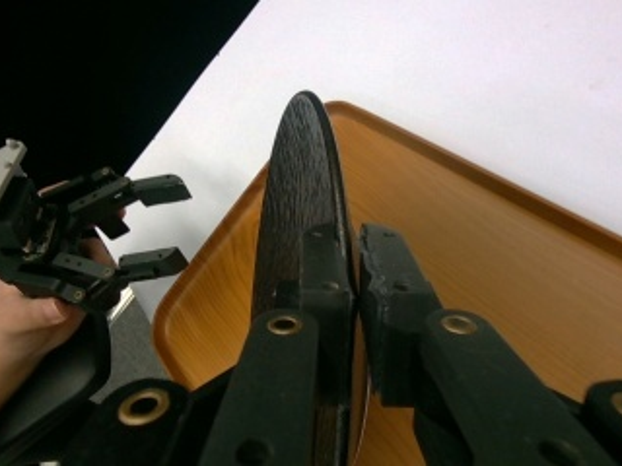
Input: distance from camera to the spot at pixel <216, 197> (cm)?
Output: 41.1 centimeters
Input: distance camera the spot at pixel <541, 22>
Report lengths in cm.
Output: 29.9 centimeters
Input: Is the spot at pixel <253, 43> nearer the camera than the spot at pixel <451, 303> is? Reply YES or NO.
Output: NO
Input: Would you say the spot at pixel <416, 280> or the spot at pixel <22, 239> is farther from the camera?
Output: the spot at pixel <22, 239>
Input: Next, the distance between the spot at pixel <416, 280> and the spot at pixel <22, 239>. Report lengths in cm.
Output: 28.6 centimeters
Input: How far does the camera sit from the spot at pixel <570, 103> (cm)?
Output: 26.8 centimeters
